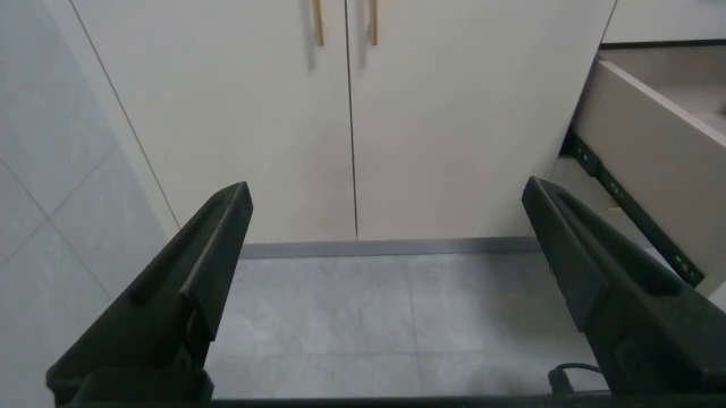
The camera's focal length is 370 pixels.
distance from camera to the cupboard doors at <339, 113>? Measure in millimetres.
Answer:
Approximately 682 mm
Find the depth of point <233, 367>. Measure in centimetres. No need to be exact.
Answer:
Approximately 79 cm
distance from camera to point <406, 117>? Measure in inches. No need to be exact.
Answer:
Approximately 27 in
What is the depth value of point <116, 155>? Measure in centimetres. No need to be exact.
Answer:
Approximately 68 cm
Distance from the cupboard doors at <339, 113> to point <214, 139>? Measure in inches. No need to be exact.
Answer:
Approximately 10 in
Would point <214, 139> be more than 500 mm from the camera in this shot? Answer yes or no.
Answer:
Yes
